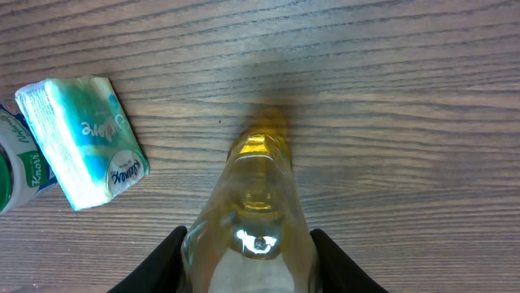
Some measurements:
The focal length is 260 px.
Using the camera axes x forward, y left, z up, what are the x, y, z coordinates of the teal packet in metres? 0.144, 0.103, 0.020
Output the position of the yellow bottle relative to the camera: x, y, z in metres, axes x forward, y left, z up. 0.068, 0.002, -0.027
